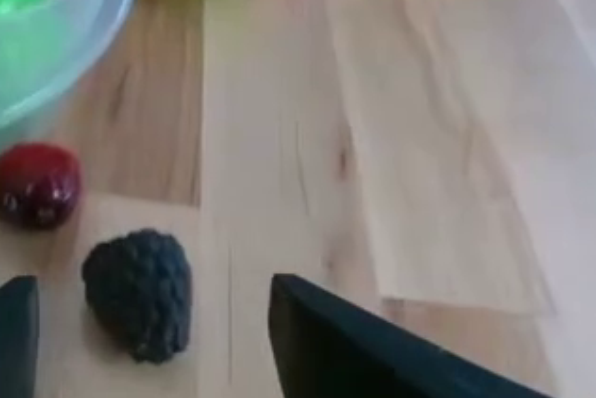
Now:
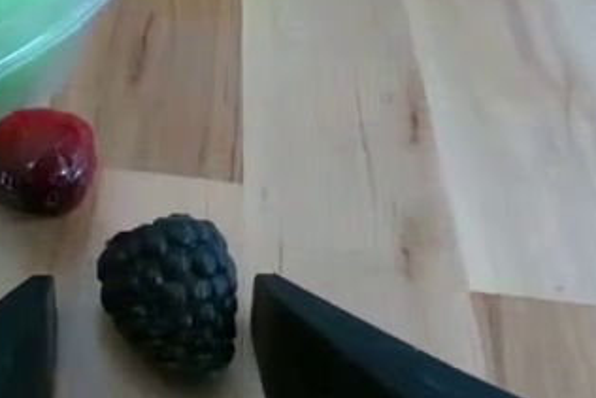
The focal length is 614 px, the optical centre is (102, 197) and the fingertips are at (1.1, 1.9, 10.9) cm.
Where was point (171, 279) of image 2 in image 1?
[140, 280]
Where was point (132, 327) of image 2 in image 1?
[109, 317]
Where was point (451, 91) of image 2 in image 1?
[373, 137]
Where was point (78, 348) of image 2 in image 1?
[62, 334]
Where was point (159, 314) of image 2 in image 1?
[130, 306]
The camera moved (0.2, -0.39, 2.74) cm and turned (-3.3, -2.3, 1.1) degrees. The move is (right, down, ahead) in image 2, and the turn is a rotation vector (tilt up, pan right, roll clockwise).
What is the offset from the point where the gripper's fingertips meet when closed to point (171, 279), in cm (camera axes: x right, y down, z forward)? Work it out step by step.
In image 1: (140, 280)
Lens distortion: small
With the camera's turn undone = (140, 280) rotated by (3.3, 2.3, -1.1) degrees = (166, 243)
Parallax in y = 243 − 279 = -36 px
Pixels from centre = 243 − 197 = 46 px
Depth = (focal length × move down − pixels from centre × move ahead) / parallax = (614 × (-0.39) − 46 × 2.74) / (-36) = (-239.46 − 126.04) / (-36) = -365.5 / (-36) = 10.2 cm
Right of the camera = (x − centre x) × depth / focal length = (171 − 102) × 10.2 / 614 = 1.1 cm
Down from the camera = (y − centre y) × depth / focal length = (279 − 197) × 10.2 / 614 = 1.4 cm
Offset = (right, down, depth) − fingertips = (1.1, 1.4, 10.2) − (1.1, 1.9, 10.9) = (0.0, -0.5, -0.7) cm
Is that point where the fingertips would close? yes
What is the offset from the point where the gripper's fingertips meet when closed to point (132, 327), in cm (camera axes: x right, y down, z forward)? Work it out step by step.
In image 1: (109, 317)
Lens distortion: small
With the camera's turn undone = (109, 317) rotated by (3.3, 2.3, -1.1) degrees = (135, 280)
Parallax in y = 280 − 327 = -47 px
Pixels from centre = 280 − 197 = 83 px
Depth = (focal length × move down − pixels from centre × move ahead) / parallax = (614 × (-0.39) − 83 × 2.74) / (-47) = (-239.46 − 227.42) / (-47) = -466.88 / (-47) = 9.9 cm
Right of the camera = (x − centre x) × depth / focal length = (132 − 102) × 9.9 / 614 = 0.5 cm
Down from the camera = (y − centre y) × depth / focal length = (327 − 197) × 9.9 / 614 = 2.1 cm
Offset = (right, down, depth) − fingertips = (0.5, 2.1, 9.9) − (1.1, 1.9, 10.9) = (-0.6, 0.2, -1.0) cm
Is that point where the fingertips would close? yes
